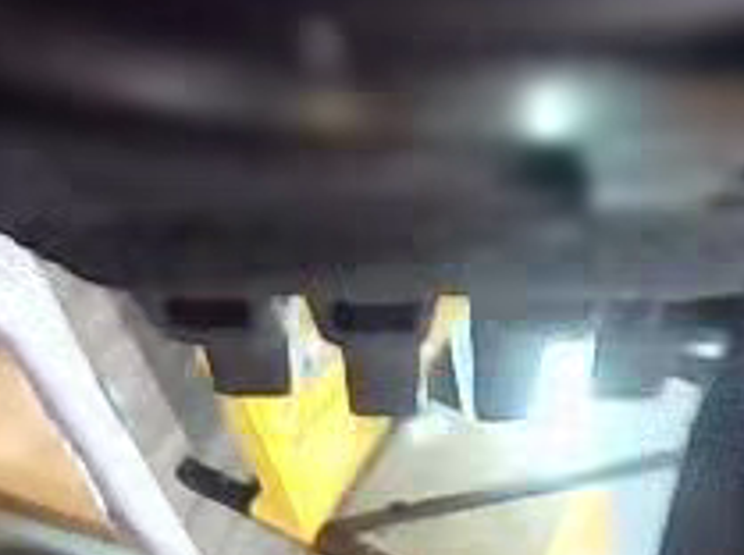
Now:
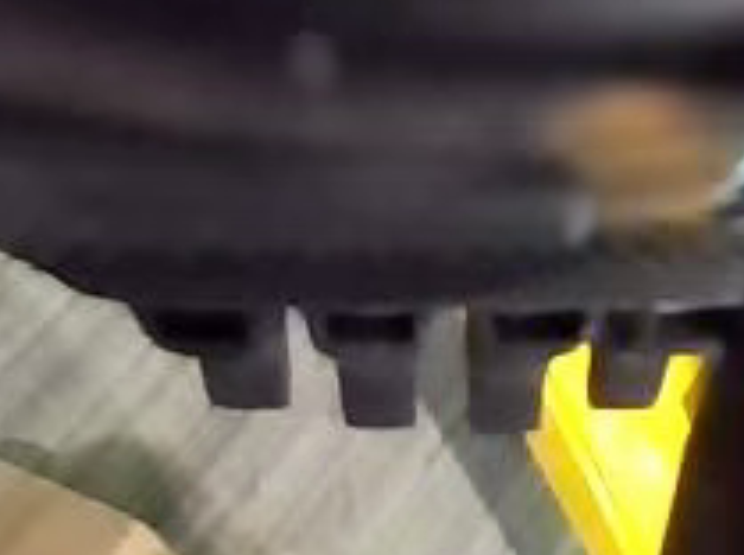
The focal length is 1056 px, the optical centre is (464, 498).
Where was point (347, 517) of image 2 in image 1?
out of view
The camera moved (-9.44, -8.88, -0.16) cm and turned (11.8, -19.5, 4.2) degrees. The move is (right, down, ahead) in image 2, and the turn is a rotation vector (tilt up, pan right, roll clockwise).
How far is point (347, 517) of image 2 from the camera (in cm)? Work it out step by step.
In image 1: out of view, so can't triangulate
Estimated depth ≈ 102.4 cm
